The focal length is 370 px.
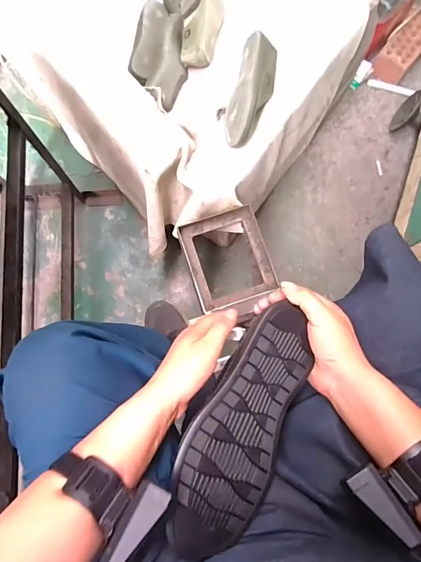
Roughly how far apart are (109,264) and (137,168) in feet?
1.30

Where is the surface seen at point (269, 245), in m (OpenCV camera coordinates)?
(0.187, -0.109, 1.179)

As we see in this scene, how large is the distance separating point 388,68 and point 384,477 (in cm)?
135.3

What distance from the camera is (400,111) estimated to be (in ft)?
4.15

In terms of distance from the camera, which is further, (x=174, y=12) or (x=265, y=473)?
(x=174, y=12)

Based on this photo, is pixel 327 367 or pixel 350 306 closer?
pixel 327 367

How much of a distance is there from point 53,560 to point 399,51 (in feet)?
5.09

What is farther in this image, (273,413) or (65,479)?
(273,413)

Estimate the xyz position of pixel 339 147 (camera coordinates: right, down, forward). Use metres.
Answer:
(0.427, -0.440, 1.256)

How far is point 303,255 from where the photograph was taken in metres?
1.15

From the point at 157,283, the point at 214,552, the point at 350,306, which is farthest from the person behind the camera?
the point at 157,283

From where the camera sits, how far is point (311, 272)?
1145mm

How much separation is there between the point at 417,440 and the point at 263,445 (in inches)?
5.57

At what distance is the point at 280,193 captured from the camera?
122.4 cm

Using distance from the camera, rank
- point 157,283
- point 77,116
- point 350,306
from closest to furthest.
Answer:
point 350,306 < point 77,116 < point 157,283

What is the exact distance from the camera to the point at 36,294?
114.2cm

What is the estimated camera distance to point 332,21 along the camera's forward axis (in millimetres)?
997

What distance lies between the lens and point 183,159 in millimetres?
870

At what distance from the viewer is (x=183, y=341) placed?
0.41 m

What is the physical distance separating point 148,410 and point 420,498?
25.3cm

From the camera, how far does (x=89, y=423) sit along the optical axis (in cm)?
35.8

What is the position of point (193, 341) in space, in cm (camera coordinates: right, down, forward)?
(-1.9, 6.6, 40.4)

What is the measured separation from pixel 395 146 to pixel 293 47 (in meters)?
0.51
